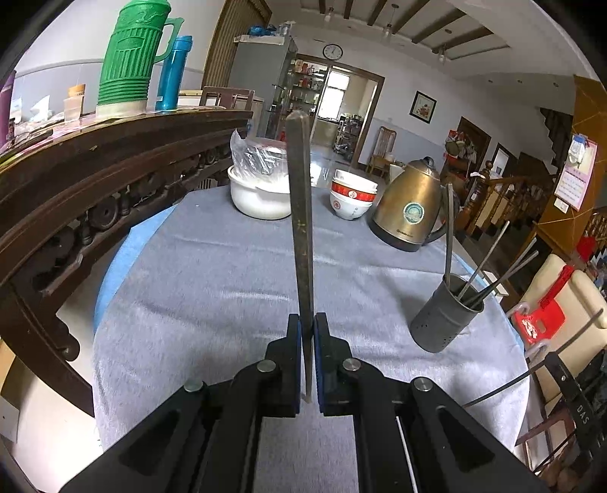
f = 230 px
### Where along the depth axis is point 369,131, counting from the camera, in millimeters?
3895 mm

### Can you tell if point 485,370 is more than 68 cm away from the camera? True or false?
False

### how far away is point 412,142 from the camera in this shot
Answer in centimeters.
385.9 cm

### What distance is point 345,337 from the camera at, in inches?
11.4 in

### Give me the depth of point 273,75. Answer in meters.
2.061 m

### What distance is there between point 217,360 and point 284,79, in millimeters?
3340 mm

